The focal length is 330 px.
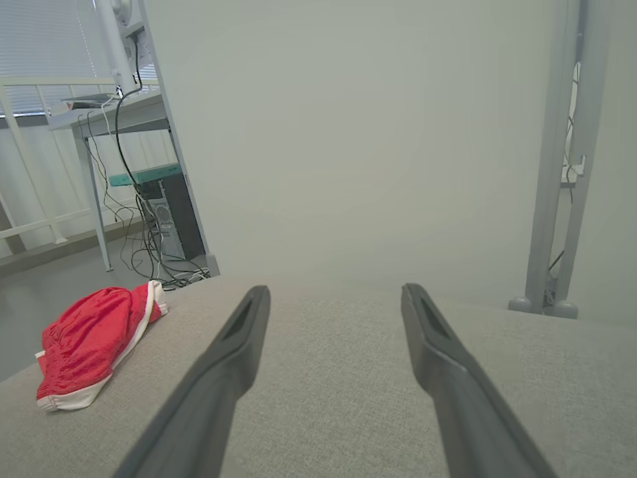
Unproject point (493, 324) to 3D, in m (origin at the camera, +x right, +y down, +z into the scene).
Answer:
(0.188, 0.092, 0.345)

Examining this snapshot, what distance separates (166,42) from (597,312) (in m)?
1.208

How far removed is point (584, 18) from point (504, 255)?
39.1 centimetres

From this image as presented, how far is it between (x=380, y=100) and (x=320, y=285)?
1.287ft

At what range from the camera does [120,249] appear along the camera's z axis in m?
2.245

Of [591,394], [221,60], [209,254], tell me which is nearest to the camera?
[591,394]

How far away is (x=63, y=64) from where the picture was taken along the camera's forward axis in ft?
6.633

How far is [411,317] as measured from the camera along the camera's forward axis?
92 mm

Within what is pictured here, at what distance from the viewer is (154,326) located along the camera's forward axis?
43.6 centimetres

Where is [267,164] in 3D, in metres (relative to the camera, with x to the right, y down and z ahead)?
(-0.134, -0.195, 0.868)

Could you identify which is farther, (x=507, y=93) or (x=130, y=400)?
(x=507, y=93)

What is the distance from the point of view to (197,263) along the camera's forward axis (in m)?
1.823

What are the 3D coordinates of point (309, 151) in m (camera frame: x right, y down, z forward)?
(-0.021, -0.208, 0.779)

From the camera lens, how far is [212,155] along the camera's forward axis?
3.210 ft

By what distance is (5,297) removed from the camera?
171.7 cm

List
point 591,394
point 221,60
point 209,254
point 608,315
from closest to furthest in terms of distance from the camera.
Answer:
point 591,394
point 608,315
point 221,60
point 209,254

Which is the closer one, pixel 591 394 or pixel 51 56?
pixel 591 394

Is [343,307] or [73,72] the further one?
[73,72]

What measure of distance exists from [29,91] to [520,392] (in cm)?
269.3

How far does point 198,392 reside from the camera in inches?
2.68

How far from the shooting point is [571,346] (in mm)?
294

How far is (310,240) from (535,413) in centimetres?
68.6

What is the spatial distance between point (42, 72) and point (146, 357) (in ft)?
7.960
